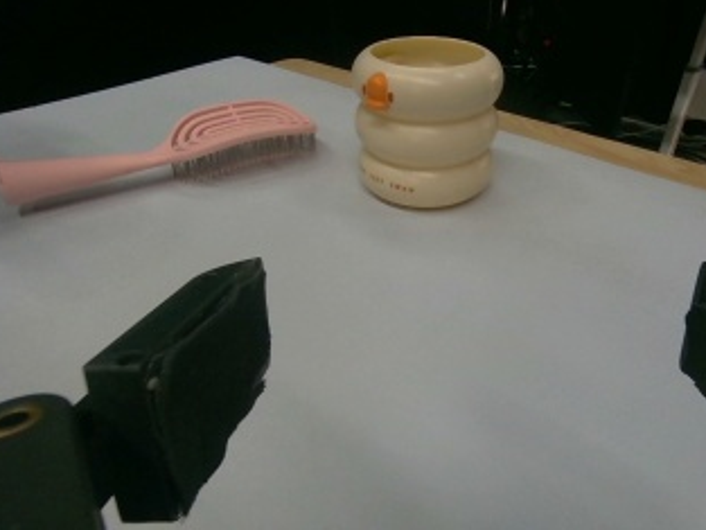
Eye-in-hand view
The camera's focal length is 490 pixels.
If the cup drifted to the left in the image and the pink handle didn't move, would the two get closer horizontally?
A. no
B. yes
B
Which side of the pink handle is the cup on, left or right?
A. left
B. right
B
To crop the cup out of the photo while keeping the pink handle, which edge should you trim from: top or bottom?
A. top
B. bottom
A
